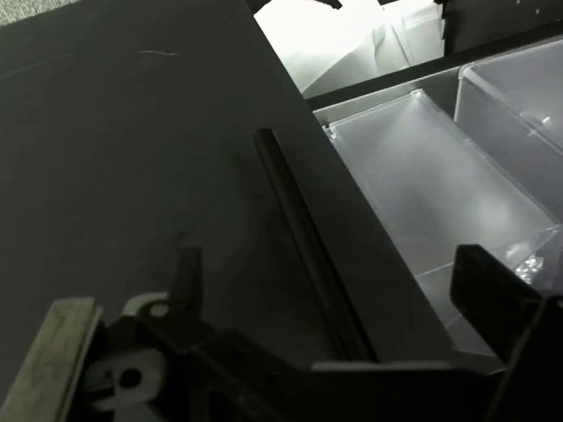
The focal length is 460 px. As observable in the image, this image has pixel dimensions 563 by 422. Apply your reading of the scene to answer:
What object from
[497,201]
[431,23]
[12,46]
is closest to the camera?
[497,201]

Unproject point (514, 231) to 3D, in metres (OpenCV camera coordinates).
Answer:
(0.119, 0.011, 0.246)

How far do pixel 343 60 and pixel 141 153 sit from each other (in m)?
0.38

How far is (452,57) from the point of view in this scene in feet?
1.12

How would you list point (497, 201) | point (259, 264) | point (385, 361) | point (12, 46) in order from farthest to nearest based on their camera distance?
point (12, 46), point (497, 201), point (259, 264), point (385, 361)

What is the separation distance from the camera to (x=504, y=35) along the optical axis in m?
0.56

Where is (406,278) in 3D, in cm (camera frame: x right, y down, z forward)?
(4.2, 2.3, 16.0)

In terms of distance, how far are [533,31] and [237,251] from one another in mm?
281

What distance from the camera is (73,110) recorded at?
0.36 m

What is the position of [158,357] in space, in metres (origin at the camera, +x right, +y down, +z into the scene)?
(-0.029, 0.035, 0.107)

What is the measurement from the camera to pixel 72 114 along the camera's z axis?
359 mm

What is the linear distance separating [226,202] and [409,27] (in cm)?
52.2

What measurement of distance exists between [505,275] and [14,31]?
0.68 m

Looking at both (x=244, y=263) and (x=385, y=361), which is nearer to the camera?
(x=385, y=361)

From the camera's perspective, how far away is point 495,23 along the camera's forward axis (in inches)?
22.45

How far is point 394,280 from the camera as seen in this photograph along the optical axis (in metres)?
0.16

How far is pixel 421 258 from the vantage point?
252 millimetres

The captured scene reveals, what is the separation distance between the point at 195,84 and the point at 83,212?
127 millimetres

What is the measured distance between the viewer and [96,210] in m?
0.26

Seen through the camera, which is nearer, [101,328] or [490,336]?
[101,328]

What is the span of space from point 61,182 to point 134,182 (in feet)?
0.20

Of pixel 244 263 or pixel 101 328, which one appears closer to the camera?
pixel 101 328

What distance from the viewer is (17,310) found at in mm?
221
